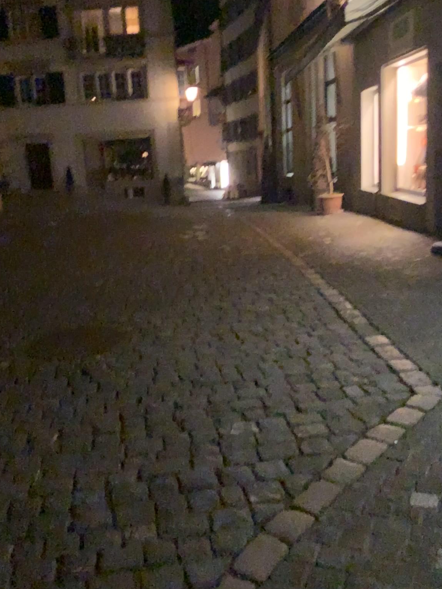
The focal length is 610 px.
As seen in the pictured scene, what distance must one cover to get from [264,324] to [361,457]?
80.4 inches

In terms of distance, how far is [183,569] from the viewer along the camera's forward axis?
2090 mm

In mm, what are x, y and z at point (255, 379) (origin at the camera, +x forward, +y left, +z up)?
(3654, -203, -506)

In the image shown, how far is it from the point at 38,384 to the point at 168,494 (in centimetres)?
152

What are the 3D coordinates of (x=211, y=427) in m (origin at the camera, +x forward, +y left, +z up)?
(3.08, 0.05, -0.67)

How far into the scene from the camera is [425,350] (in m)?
3.88

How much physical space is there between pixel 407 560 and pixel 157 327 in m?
2.98

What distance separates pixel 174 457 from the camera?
2821mm

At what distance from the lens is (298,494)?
2.47m

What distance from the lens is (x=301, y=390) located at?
3.45 meters

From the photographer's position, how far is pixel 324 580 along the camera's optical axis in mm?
1978

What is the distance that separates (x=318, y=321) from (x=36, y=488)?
262 centimetres

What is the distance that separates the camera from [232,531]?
2269mm

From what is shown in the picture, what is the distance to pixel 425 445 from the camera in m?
2.77

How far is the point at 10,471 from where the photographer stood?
2776 millimetres

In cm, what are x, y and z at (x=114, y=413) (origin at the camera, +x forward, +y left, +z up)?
(330, 58, -65)
